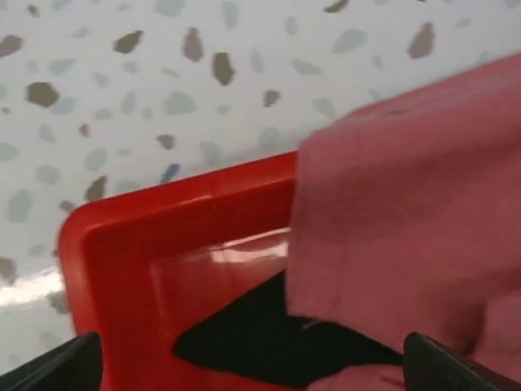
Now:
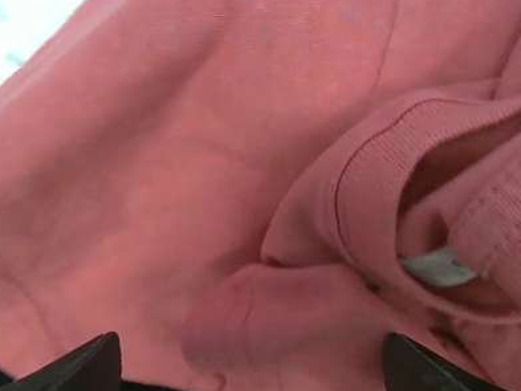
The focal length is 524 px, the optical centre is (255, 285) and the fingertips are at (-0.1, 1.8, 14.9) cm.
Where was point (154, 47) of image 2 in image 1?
out of view
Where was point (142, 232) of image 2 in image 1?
[453, 228]
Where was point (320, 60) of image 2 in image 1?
out of view
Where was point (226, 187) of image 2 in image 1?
out of view
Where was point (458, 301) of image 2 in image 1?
out of view
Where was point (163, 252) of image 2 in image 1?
[461, 248]
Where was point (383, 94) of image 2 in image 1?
out of view
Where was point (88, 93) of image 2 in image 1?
[491, 121]
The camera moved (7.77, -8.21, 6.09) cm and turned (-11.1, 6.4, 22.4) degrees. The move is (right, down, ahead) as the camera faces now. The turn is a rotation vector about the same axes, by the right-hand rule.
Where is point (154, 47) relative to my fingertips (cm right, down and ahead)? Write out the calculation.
In image 1: out of view, so can't triangulate
Depth ≈ 13.8 cm
Right of the camera = (x - centre x) · depth / focal length = (154 - 255) · 13.8 / 524 = -2.7 cm
Down from the camera = (y - centre y) · depth / focal length = (47 - 285) · 13.8 / 524 = -6.3 cm
Offset = (right, down, depth) - fingertips = (-2.7, -6.3, 13.8) - (-0.1, 1.8, 14.9) = (-2.6, -8.1, -1.1) cm
Would the fingertips close on that exact spot? no
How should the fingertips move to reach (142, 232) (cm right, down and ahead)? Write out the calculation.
In image 1: (453, 228)
Lens distortion: small
With the camera's turn undone = (453, 228) rotated by (11.1, -6.4, -22.4) degrees = (342, 65)
Disparity in x = 342 - 142 = 200 px
Pixels from centre = 342 - 255 = 87 px
Depth = (focal length · move right - pixels from centre · move ahead) / disparity = (524 · 7.77 - 87 · 6.09) / 200 = (4071.48 - 529.83) / 200 = 3541.65 / 200 = 17.7 cm
Right of the camera = (x - centre x) · depth / focal length = (142 - 255) · 17.7 / 524 = -3.8 cm
Down from the camera = (y - centre y) · depth / focal length = (232 - 285) · 17.7 / 524 = -1.8 cm
Offset = (right, down, depth) - fingertips = (-3.8, -1.8, 17.7) - (-0.1, 1.8, 14.9) = (-3.7, -3.6, 2.8) cm
Would the fingertips close on that exact spot? no
